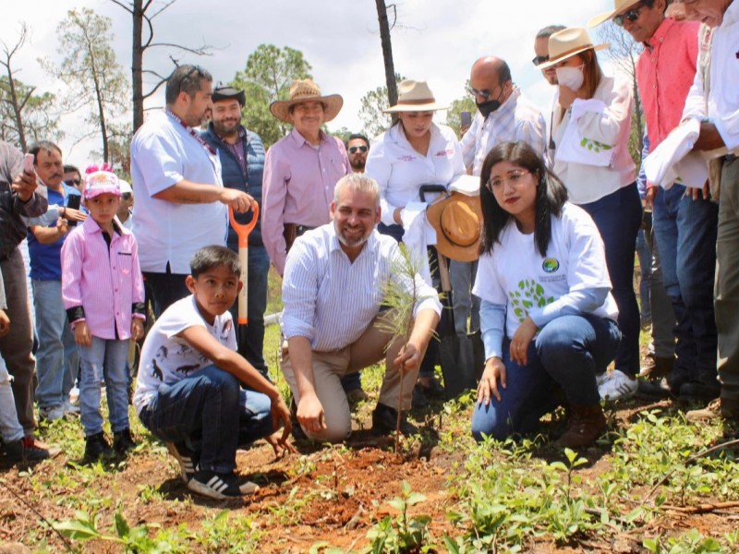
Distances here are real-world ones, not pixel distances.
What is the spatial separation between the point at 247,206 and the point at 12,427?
186cm

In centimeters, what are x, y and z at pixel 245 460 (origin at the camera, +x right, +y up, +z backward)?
(-69, -102, -415)

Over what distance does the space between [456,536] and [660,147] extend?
214cm

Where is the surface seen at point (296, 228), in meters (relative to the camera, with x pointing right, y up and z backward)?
(-0.54, 0.35, -5.48)

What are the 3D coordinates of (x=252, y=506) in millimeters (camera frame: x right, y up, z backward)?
(-500, -982, -3201)

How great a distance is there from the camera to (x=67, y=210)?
598 centimetres

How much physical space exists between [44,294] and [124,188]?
203cm

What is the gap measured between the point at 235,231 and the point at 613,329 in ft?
9.63

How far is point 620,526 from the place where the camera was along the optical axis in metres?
2.51

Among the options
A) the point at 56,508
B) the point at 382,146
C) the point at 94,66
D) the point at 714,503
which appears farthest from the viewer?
the point at 94,66

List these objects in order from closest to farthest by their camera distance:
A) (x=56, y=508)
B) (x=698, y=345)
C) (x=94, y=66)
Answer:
(x=56, y=508) < (x=698, y=345) < (x=94, y=66)

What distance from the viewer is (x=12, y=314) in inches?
178

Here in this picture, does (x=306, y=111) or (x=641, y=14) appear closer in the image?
(x=641, y=14)

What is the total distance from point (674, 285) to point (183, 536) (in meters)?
3.14

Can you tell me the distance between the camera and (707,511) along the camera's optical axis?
269 centimetres

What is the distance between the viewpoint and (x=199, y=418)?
11.9 ft

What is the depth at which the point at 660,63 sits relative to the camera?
428 centimetres

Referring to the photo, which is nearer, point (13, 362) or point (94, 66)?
point (13, 362)

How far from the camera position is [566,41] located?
14.6 ft

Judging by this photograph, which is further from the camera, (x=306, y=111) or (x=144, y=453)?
(x=306, y=111)

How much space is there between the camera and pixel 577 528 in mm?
2500

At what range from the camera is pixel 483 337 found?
13.4 feet

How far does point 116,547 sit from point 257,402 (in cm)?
117
